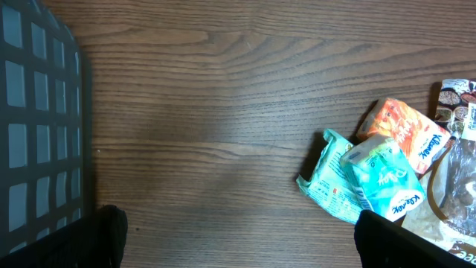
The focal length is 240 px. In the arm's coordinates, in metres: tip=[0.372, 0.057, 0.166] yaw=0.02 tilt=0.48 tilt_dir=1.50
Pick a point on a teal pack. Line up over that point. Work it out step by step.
Teal pack: pixel (374, 163)
Spot straight below the gripper: (231, 168)
Offset right in the picture ≈ 0.129 m
Offset up in the picture ≈ 0.011 m
Picture right, in the arm's axes = (cos(yaw), sin(yaw)) = (cos(0.02), sin(0.02)) = (1.000, 0.020)
Picture up, in the arm's axes = (-sin(yaw), cos(yaw)) = (-0.020, 1.000)
Move = offset right × picture right + offset up × picture up = 0.129 × (1.000, 0.020) + 0.011 × (-0.020, 1.000) = (0.129, 0.014) m
New position = tip + move = (0.372, 0.057) + (0.129, 0.014) = (0.501, 0.071) m
Distance to move = √(0.129² + 0.014²) = 0.130 m
Lined up to begin with (within 0.02 m)? 0.130 ≥ 0.02, so no
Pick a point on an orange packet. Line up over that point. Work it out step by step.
Orange packet: pixel (394, 120)
Spot straight below the gripper: (231, 168)
Offset right in the picture ≈ 0.170 m
Offset up in the picture ≈ 0.054 m
Picture right, in the arm's axes = (cos(yaw), sin(yaw)) = (cos(0.02), sin(0.02)) = (1.000, 0.020)
Picture up, in the arm's axes = (-sin(yaw), cos(yaw)) = (-0.020, 1.000)
Move = offset right × picture right + offset up × picture up = 0.170 × (1.000, 0.020) + 0.054 × (-0.020, 1.000) = (0.169, 0.057) m
New position = tip + move = (0.372, 0.057) + (0.169, 0.057) = (0.541, 0.114) m
Distance to move = √(0.169² + 0.057²) = 0.178 m
Lined up to begin with (within 0.02 m)? 0.178 ≥ 0.02, so no
